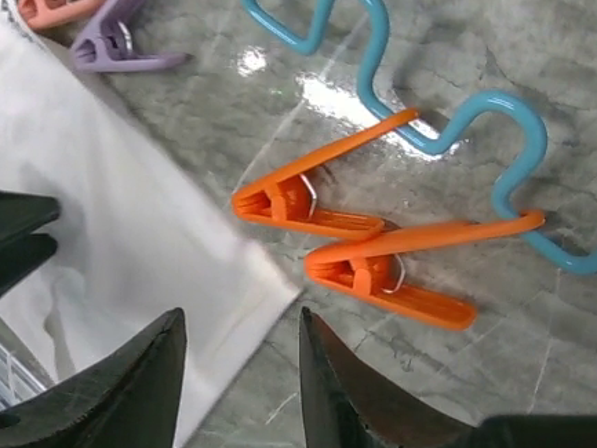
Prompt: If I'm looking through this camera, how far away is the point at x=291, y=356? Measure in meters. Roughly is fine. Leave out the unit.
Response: 0.23

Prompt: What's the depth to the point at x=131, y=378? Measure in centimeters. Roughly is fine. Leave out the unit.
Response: 9

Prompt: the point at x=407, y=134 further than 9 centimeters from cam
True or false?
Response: True

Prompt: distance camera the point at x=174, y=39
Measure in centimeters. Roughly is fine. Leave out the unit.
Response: 21

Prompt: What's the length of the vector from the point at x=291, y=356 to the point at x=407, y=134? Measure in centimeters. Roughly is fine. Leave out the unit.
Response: 11

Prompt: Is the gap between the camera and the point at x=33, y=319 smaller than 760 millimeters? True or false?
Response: True

